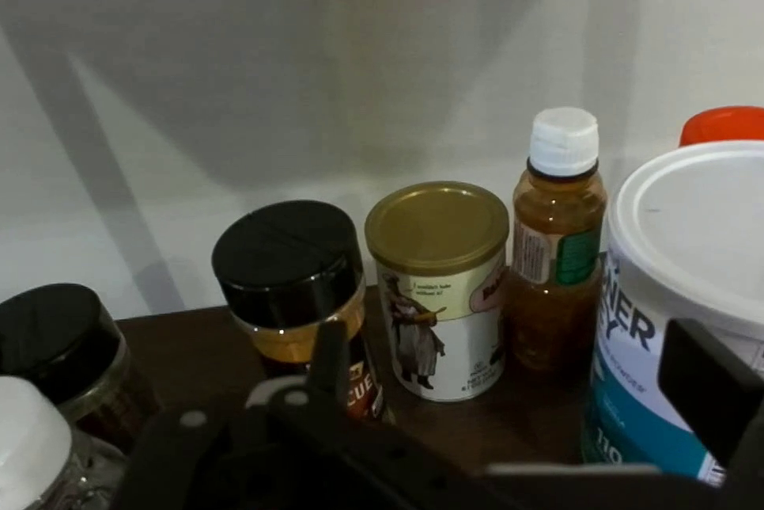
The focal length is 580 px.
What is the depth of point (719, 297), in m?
0.168
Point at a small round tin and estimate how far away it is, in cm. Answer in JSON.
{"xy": [440, 294], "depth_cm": 26.9}
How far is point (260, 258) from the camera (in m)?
0.215
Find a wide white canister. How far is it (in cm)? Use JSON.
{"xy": [762, 261], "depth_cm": 18.0}
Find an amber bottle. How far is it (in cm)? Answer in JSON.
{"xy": [556, 253], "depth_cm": 27.8}
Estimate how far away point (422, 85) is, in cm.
43.2
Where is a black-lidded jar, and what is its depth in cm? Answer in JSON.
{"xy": [291, 265], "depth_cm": 20.9}
